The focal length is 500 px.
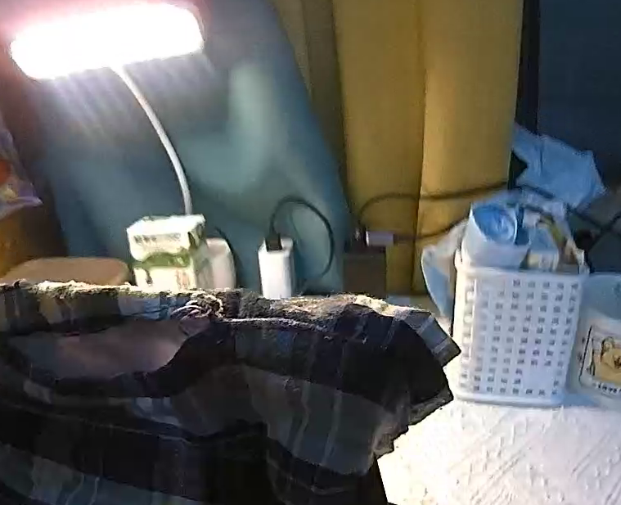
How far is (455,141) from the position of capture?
379mm

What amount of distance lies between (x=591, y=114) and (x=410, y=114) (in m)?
0.175

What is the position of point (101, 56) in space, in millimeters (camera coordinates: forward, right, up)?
(344, -157, 156)

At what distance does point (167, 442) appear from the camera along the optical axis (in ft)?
0.394

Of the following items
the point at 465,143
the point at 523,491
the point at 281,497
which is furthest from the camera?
the point at 465,143

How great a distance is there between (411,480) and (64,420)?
24.0 cm

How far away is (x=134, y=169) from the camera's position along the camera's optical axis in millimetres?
487

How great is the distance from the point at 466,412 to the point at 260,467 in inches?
11.50

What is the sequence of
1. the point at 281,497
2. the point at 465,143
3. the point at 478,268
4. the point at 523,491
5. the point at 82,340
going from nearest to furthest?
1. the point at 281,497
2. the point at 82,340
3. the point at 523,491
4. the point at 478,268
5. the point at 465,143

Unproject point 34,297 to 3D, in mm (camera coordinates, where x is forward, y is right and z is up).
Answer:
(137, -84, -11)

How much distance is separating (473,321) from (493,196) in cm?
11.8

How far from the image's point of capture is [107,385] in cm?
12.5

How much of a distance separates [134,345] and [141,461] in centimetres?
3.3

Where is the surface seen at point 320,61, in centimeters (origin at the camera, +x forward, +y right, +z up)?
(41.4, 0.8, 16.6)

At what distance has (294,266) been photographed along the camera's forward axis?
0.479 meters

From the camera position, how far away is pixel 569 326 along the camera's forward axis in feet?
1.079

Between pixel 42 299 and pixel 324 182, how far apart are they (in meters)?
0.312

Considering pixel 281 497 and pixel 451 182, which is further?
pixel 451 182

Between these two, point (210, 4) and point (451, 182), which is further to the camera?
point (451, 182)

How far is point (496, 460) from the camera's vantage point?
0.308m

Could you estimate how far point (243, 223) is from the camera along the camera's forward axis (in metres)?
0.482

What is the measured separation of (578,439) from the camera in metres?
0.314

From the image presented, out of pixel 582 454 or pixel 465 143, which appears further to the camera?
pixel 465 143
